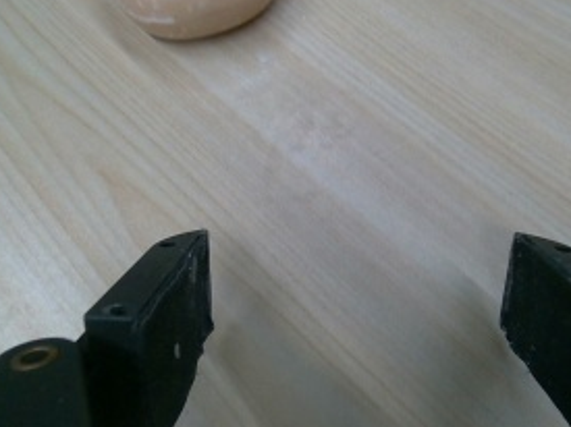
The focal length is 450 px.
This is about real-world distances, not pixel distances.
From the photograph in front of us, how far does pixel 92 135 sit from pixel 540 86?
13.4 cm

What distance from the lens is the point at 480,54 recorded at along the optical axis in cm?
13.7

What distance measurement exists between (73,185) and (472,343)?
0.378 feet

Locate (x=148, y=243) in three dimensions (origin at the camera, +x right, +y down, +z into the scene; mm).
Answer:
(-36, 8, 123)

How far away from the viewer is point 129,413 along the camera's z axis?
66 millimetres

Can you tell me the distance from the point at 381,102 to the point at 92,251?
0.299 feet

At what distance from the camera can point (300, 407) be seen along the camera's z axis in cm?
10.5

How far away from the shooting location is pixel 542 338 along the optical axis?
77 mm

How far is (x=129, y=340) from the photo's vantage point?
0.207ft

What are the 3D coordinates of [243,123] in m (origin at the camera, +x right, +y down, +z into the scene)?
(-0.012, -0.026, 0.134)

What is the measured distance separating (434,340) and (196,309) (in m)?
0.06

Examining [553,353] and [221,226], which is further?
[221,226]

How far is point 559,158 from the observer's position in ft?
0.40

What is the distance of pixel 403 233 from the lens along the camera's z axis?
11.7 cm

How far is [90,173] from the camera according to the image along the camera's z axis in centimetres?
13.2

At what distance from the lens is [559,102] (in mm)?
129

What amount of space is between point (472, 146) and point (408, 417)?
75 millimetres

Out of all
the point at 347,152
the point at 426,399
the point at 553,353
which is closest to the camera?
the point at 553,353

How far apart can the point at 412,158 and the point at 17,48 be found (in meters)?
0.13

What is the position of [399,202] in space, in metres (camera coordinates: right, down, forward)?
(0.031, -0.003, 0.121)

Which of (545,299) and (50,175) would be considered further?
(50,175)

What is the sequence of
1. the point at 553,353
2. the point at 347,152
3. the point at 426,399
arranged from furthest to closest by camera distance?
the point at 347,152
the point at 426,399
the point at 553,353

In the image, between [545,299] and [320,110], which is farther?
[320,110]
